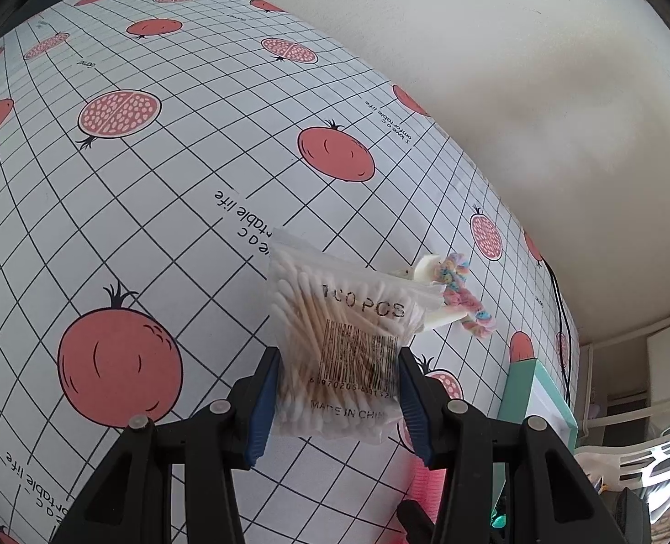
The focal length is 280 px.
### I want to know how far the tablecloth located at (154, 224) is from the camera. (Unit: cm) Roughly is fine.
13

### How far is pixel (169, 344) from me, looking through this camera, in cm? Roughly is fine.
12

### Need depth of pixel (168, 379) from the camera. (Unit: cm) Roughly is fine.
11

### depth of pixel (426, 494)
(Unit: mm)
133

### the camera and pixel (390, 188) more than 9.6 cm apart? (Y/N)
Y

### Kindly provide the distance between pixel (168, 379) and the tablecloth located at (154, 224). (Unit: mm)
84

